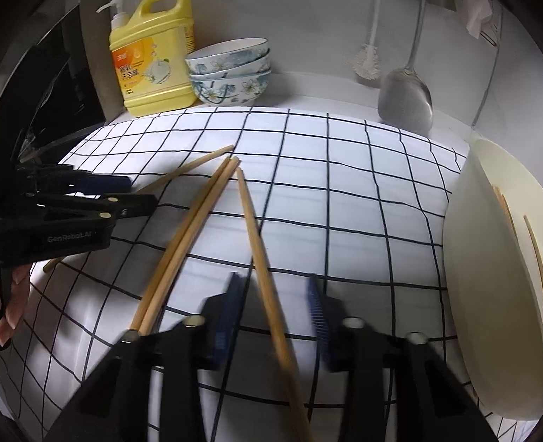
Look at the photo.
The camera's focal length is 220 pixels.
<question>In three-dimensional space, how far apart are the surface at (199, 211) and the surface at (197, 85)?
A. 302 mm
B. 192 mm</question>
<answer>B. 192 mm</answer>
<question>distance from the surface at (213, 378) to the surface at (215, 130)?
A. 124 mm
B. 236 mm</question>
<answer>B. 236 mm</answer>
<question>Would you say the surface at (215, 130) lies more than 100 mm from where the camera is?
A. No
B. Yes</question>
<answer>B. Yes</answer>
